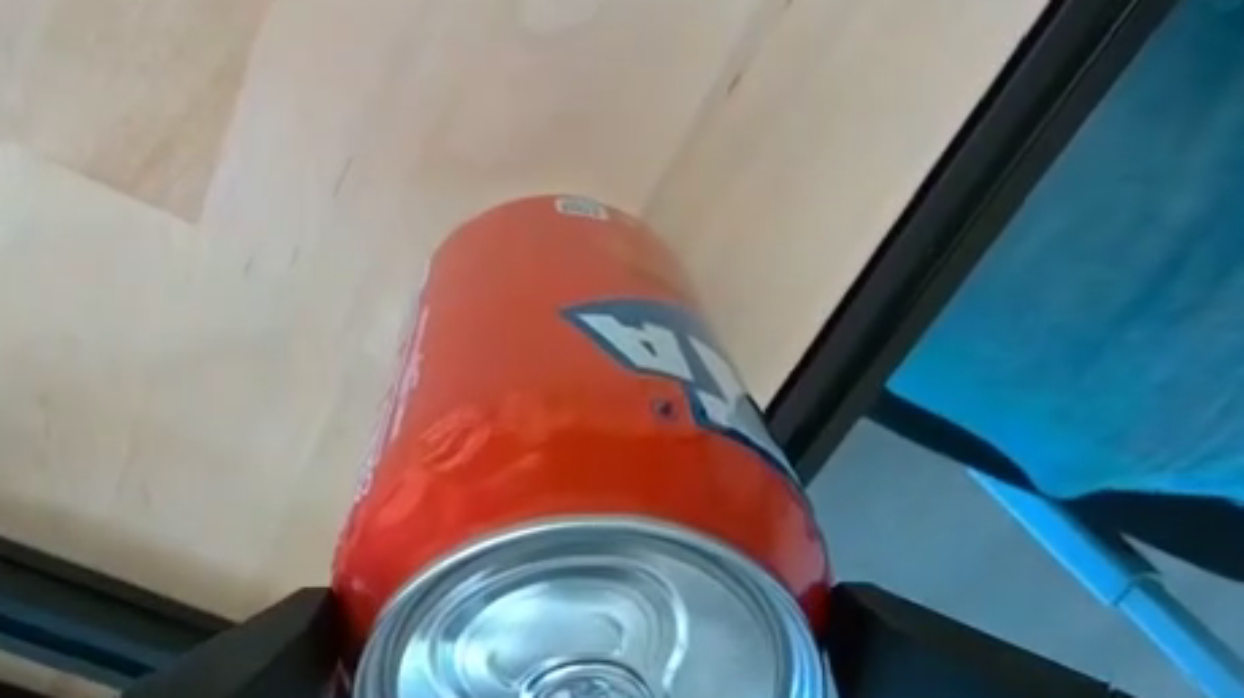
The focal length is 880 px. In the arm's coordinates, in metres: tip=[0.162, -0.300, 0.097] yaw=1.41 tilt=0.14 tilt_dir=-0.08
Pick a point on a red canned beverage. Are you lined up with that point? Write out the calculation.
Red canned beverage: at (571, 496)
Going straight down, the gripper lands at: (592, 630)
Gap right in the picture: about -0.004 m
Gap up in the picture: about 0.023 m
Picture right, in the arm's axes = (cos(yaw), sin(yaw)) = (cos(1.41), sin(1.41)) = (0.160, 0.987)
Picture up, in the arm's axes = (-sin(yaw), cos(yaw)) = (-0.987, 0.160)
Move = gap right * picture right + gap up * picture up = -0.004 * (0.160, 0.987) + 0.023 * (-0.987, 0.160) = (-0.023, 0.000) m
Target = tip + move = (0.162, -0.300) + (-0.023, 0.000) = (0.139, -0.300) m
Distance to move = sqrt((-0.023)^2 + 0.000^2) = 0.023 m
Lined up (within 0.02 m)? 0.023 >= 0.02, so no
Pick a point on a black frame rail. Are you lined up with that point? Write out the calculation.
Black frame rail: at (912, 252)
Going straight down, the gripper lands at: (592, 630)
Gap right in the picture: about 0.083 m
Gap up in the picture: about 0.020 m
Picture right, in the arm's axes = (cos(yaw), sin(yaw)) = (cos(1.41), sin(1.41)) = (0.160, 0.987)
Picture up, in the arm's axes = (-sin(yaw), cos(yaw)) = (-0.987, 0.160)
Move = gap right * picture right + gap up * picture up = 0.083 * (0.160, 0.987) + 0.020 * (-0.987, 0.160) = (-0.006, 0.085) m
Target = tip + move = (0.162, -0.300) + (-0.006, 0.085) = (0.156, -0.215) m
Distance to move = sqrt((-0.006)^2 + 0.085^2) = 0.085 m
Lined up (within 0.02 m)? 0.085 >= 0.02, so no
